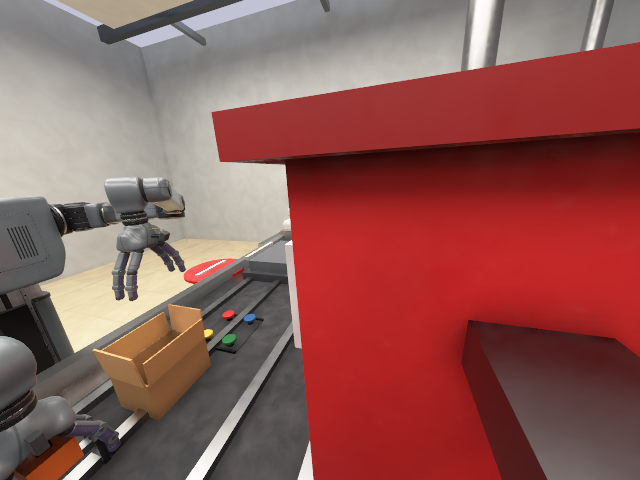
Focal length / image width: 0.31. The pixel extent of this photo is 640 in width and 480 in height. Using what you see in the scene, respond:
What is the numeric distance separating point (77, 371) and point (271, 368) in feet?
1.955

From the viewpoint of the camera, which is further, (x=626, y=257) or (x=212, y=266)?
(x=212, y=266)

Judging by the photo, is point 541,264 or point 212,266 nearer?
point 541,264

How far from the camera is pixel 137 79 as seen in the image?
4701mm

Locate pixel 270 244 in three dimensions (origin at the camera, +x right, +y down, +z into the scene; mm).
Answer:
(-342, 31, 1551)

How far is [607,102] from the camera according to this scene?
12.1cm

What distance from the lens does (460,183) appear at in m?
0.177

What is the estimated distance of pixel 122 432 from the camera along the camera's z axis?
1.642 feet

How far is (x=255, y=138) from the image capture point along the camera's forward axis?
0.609 feet

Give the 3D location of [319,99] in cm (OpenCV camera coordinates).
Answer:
(0.0, -10.2, 16.3)

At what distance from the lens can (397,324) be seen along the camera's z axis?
0.751 ft

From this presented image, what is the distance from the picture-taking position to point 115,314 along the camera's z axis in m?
2.637

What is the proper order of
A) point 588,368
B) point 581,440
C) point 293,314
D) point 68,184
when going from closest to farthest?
point 581,440, point 588,368, point 293,314, point 68,184

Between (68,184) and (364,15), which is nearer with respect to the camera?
(364,15)

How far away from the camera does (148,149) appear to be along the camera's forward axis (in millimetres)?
4966

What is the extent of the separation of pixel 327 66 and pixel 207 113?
2668mm

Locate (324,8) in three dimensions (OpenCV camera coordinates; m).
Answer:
(0.069, -3.546, 3.442)

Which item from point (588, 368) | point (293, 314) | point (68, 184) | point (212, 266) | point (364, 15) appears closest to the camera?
point (588, 368)

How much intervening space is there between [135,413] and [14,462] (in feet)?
0.732

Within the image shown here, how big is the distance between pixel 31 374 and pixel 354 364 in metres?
0.510

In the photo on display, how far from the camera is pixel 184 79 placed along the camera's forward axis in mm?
4659

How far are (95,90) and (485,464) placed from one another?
6.406m

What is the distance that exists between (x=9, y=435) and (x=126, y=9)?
15.936 feet
